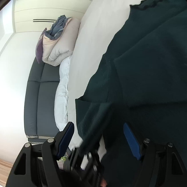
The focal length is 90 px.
the white quilt near (62, 91) camera range	40.5 in
the spot at pixel (171, 93) depth	2.9 in
depth reading for the dark grey headboard near (40, 93)	49.9 in
